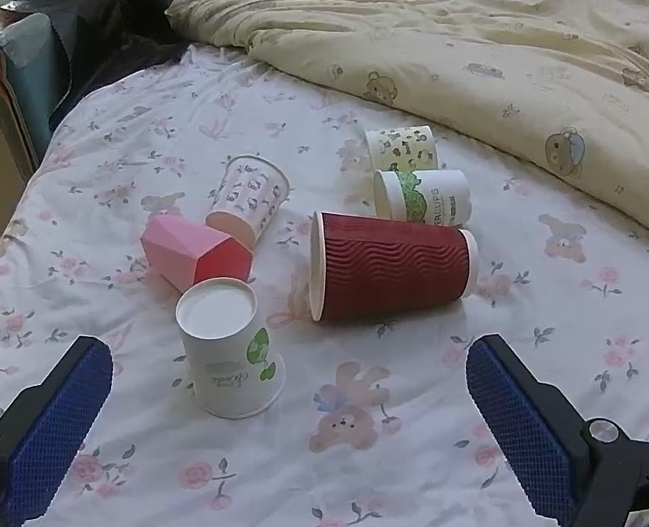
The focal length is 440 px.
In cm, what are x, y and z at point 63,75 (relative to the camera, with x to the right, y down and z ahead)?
(-47.1, -33.3, 64.0)

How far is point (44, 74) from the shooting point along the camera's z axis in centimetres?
58.1

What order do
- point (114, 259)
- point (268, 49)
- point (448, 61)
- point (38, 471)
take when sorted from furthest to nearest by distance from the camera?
point (268, 49)
point (448, 61)
point (114, 259)
point (38, 471)

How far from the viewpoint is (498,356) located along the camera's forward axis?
103mm

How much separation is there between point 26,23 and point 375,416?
781 millimetres

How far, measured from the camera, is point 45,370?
0.30 meters

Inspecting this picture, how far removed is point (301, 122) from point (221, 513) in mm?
520

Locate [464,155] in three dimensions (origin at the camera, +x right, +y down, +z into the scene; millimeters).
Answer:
(170, -126, 500)

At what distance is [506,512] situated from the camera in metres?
0.22

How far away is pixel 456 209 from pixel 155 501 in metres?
0.34

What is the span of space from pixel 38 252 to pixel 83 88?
0.48 m

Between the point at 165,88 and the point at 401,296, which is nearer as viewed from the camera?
the point at 401,296

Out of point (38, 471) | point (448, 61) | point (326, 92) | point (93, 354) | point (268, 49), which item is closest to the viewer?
point (38, 471)

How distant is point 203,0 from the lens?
949 millimetres

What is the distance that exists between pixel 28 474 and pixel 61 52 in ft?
2.67

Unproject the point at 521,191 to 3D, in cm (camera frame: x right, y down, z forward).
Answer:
(21.6, -7.3, 43.9)

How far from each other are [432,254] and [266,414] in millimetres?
168

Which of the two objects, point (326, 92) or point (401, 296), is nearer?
point (401, 296)

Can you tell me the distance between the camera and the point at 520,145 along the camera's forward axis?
0.46m

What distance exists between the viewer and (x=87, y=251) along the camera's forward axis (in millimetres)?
419

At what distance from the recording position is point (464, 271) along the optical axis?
1.090 feet

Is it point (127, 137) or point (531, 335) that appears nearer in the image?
point (531, 335)

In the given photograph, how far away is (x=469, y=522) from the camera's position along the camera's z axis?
0.722 ft
